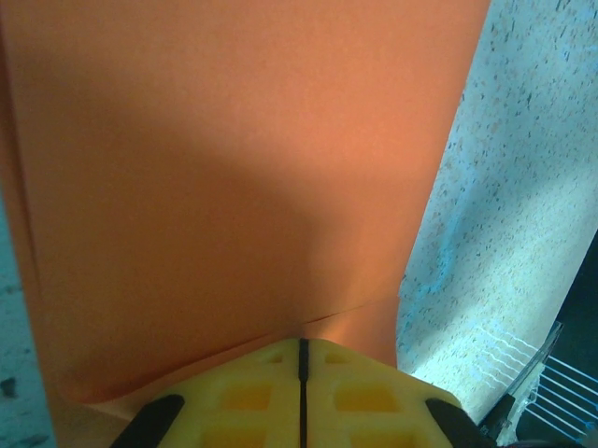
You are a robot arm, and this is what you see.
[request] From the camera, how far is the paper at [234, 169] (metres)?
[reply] 0.061
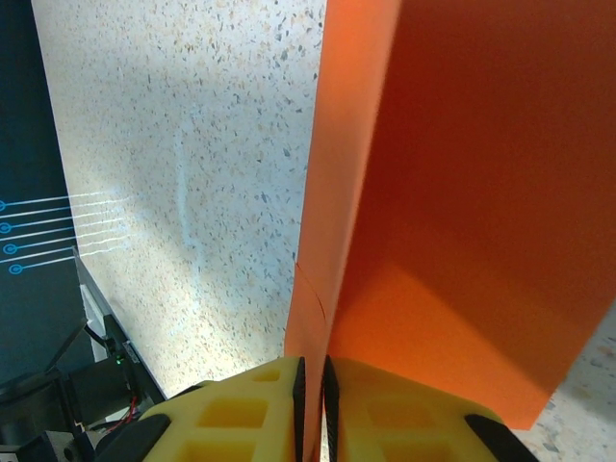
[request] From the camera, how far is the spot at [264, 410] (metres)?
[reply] 0.064
